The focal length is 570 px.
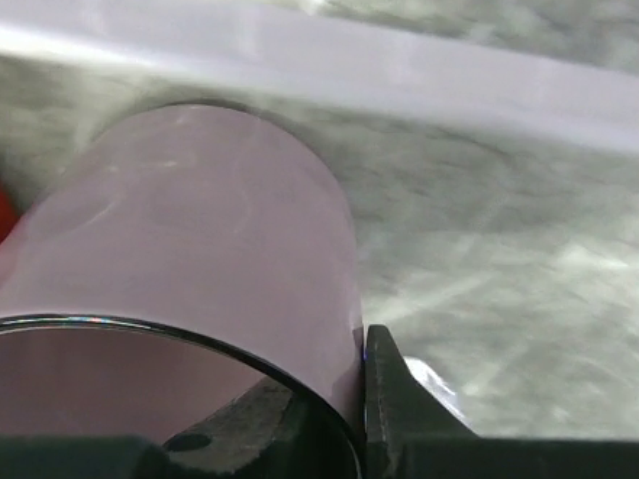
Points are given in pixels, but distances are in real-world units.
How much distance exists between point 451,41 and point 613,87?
46 mm

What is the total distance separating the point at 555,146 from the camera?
158mm

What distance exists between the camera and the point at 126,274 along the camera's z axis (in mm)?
94

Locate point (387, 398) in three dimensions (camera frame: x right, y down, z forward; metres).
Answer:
(0.011, 0.026, 0.092)

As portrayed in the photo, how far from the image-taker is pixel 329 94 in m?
0.15

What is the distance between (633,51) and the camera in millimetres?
141

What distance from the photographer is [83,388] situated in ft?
0.49

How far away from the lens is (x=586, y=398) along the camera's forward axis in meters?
0.23

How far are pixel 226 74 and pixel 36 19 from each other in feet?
0.15

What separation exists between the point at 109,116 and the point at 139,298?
8.8 cm

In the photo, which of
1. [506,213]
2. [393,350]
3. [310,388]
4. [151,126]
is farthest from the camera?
[506,213]

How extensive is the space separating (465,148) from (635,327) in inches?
4.06

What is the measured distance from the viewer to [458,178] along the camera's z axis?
0.17 metres

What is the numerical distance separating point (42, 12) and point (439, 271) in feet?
0.43

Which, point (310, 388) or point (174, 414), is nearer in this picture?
point (310, 388)

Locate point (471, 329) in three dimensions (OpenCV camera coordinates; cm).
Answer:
(5.6, 3.3, 20.4)

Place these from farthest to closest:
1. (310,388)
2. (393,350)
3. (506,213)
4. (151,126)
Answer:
(506,213)
(151,126)
(393,350)
(310,388)

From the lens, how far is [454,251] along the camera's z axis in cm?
18.2

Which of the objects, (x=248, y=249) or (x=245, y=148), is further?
(x=245, y=148)

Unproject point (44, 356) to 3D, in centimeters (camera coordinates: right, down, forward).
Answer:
(-6.5, 2.8, 13.8)

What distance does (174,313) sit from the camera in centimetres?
8.9

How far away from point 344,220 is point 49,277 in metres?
0.08

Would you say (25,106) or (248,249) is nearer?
(248,249)
